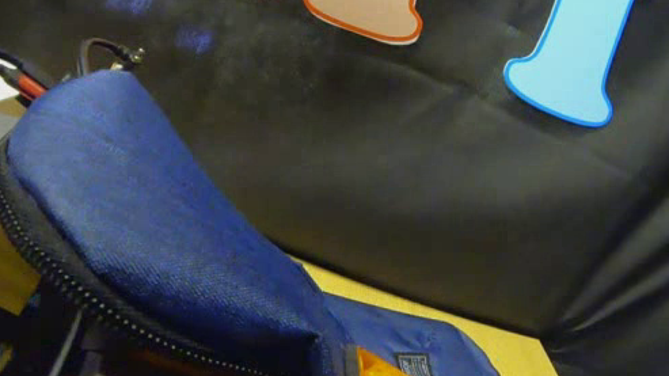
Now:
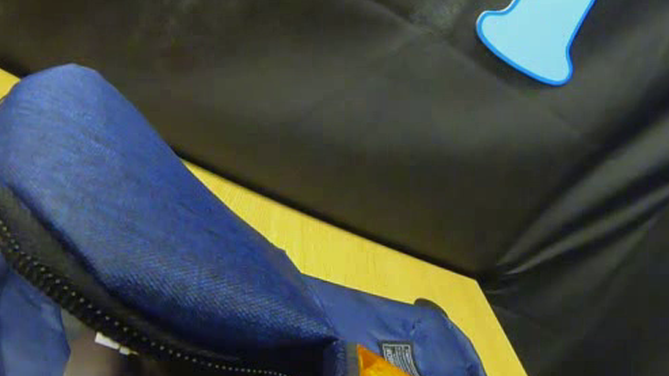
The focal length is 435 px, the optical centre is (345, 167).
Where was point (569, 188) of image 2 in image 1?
[629, 233]
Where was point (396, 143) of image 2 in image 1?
[440, 203]
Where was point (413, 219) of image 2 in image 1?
[467, 280]
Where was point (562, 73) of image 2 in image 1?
[601, 113]
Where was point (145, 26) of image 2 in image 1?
[187, 102]
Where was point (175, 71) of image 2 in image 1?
[218, 144]
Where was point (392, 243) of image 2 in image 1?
[448, 307]
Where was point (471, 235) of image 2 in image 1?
[530, 293]
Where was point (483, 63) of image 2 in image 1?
[517, 113]
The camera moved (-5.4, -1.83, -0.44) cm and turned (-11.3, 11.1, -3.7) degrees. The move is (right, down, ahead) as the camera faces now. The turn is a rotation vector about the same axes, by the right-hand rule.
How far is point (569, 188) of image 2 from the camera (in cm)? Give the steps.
In image 1: (629, 233)
Lens distortion: too large to triangulate
Depth by eye ≈ 64.0 cm
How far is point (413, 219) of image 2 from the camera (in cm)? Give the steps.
In image 1: (467, 280)
Lens distortion: too large to triangulate
Depth by eye ≈ 63.6 cm
